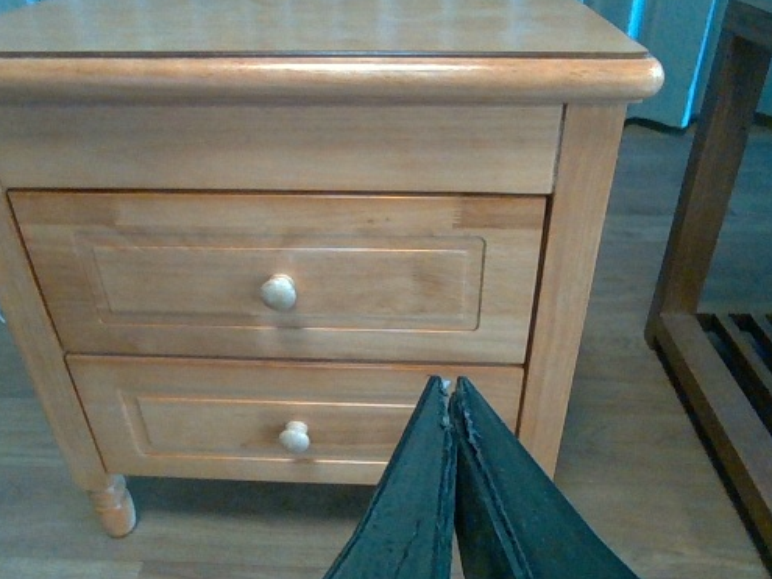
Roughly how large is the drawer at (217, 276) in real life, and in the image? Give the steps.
True size ~ 36.9 cm
Edge pixels: (37, 274), (536, 280)
Size in pixels = sqrt((536 - 37)**2 + (280 - 274)**2) = 499 px
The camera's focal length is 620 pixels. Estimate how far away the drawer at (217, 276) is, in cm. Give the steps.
Distance from the camera = focal length * true size / size in pixels = 620 * 36.9 / 499 = 45.8 cm
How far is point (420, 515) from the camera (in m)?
0.067
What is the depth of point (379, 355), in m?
0.488
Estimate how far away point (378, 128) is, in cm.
38.7
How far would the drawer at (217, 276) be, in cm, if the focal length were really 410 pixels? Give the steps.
Distance from the camera = focal length * true size / size in pixels = 410 * 36.9 / 499 = 30.3 cm
